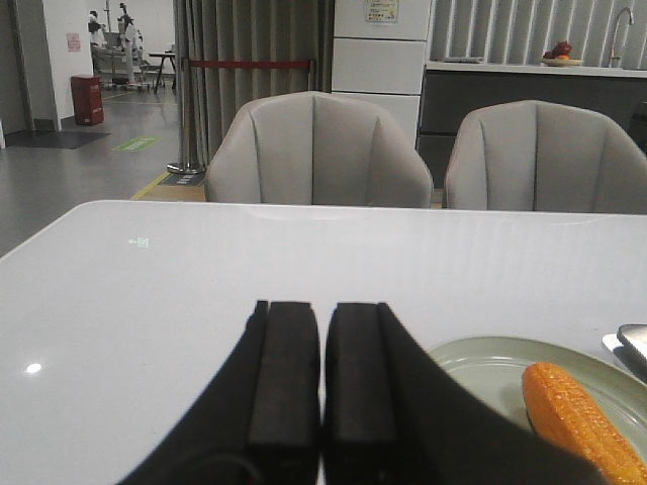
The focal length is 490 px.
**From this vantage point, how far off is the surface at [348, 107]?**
115.3 cm

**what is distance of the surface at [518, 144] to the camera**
117.2 cm

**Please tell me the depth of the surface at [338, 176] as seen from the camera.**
114.6 cm

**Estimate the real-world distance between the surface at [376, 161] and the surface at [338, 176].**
9.6 cm

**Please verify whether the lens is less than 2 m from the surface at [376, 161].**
Yes

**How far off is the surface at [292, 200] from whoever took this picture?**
114.4 cm

